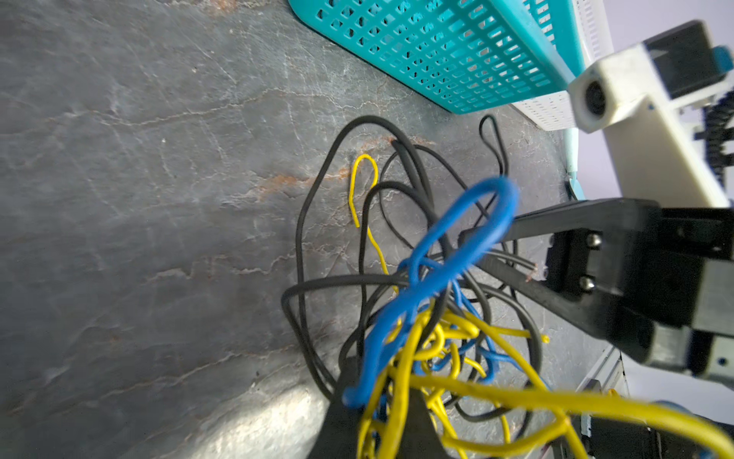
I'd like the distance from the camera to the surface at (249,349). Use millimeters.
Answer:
127mm
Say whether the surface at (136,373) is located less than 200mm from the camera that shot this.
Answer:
yes
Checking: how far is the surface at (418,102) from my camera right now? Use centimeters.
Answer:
24.4cm
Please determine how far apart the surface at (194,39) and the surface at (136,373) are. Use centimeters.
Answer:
14.8cm
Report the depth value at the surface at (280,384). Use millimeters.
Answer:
133mm
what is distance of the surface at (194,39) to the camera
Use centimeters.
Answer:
13.3cm
